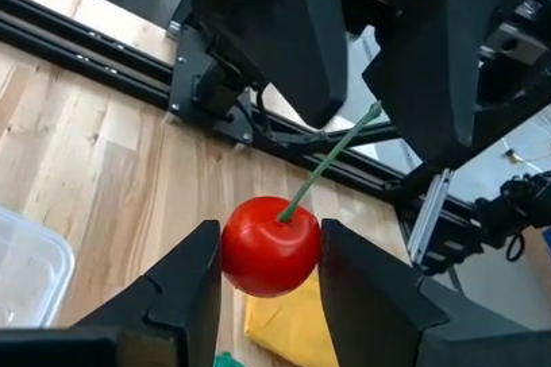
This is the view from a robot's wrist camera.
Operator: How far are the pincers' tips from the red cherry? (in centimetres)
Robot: Around 1.4 centimeters to the red cherry.
